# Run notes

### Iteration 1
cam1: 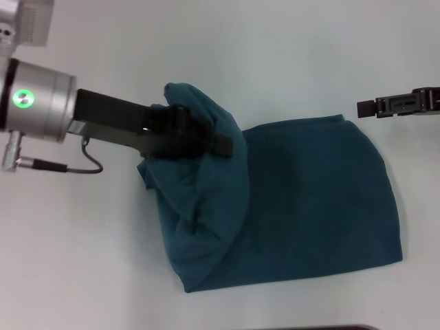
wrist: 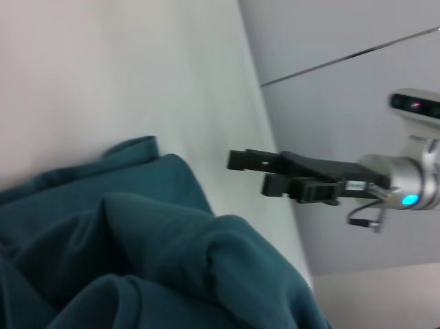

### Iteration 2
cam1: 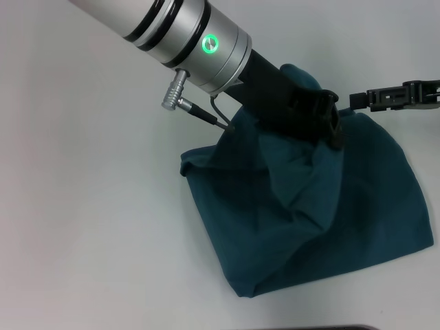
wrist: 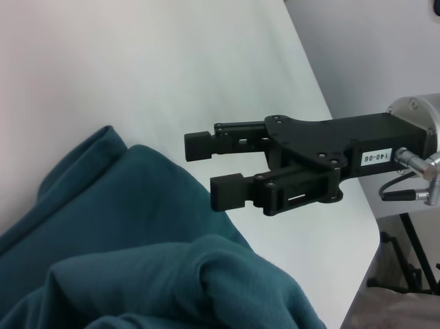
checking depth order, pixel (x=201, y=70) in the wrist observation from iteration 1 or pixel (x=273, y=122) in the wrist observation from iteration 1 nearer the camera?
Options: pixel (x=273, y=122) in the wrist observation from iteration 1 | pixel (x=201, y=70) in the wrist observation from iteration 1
pixel (x=201, y=70) in the wrist observation from iteration 1
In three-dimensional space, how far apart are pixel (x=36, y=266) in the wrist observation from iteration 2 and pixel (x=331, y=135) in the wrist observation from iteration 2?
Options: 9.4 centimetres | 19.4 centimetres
19.4 centimetres
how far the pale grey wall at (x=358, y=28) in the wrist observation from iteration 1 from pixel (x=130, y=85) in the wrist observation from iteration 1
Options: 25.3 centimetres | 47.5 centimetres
47.5 centimetres
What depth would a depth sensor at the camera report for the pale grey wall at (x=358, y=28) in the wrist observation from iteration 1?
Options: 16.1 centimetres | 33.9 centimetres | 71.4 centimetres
71.4 centimetres
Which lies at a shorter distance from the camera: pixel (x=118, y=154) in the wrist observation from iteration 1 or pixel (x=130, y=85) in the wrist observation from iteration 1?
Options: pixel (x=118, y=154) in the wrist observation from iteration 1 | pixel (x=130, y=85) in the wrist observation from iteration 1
pixel (x=118, y=154) in the wrist observation from iteration 1
